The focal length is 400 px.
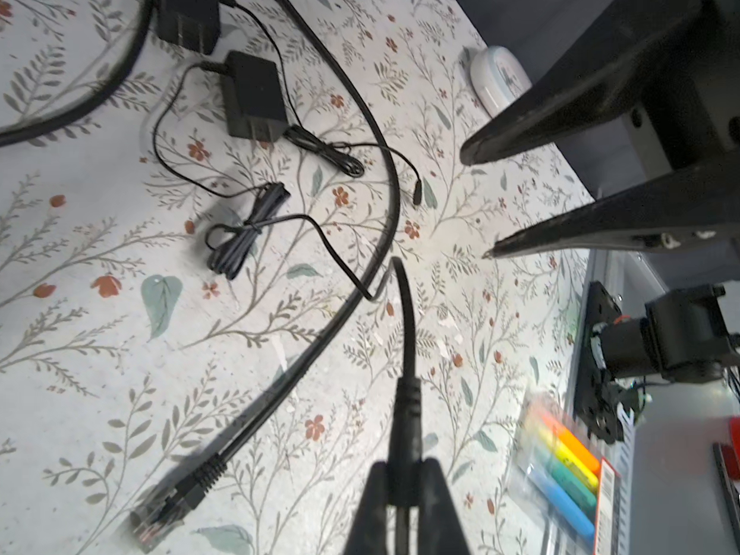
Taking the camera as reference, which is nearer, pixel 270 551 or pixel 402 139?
pixel 270 551

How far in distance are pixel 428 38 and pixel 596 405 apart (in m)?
0.451

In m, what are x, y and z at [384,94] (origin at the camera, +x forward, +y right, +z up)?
(0.394, 0.016, 0.172)

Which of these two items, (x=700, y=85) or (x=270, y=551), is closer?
(x=700, y=85)

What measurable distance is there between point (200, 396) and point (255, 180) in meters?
0.136

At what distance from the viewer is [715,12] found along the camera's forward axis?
0.102 metres

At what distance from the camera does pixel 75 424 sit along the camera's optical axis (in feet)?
0.648

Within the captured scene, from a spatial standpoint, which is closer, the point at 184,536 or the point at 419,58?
the point at 184,536

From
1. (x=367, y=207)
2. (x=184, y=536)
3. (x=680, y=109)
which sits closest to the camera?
(x=680, y=109)

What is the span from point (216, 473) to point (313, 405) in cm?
6.8

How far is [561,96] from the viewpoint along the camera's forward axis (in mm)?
123

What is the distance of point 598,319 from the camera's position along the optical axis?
506 millimetres

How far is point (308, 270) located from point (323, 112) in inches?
5.36

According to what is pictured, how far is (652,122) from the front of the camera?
14.5 centimetres

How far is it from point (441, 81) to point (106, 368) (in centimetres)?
42.4

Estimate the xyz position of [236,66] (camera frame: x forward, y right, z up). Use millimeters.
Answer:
(271, -89, 133)

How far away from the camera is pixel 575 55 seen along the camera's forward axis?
12.0cm

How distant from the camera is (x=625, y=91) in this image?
0.138 m

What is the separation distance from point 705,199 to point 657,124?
0.058 meters

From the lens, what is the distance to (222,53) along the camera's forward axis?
29.8cm

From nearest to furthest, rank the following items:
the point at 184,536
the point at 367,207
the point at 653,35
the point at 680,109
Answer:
the point at 653,35 → the point at 680,109 → the point at 184,536 → the point at 367,207

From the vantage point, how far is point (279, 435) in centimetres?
24.7

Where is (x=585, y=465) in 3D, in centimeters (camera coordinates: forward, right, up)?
(38.2, 21.0, -17.0)
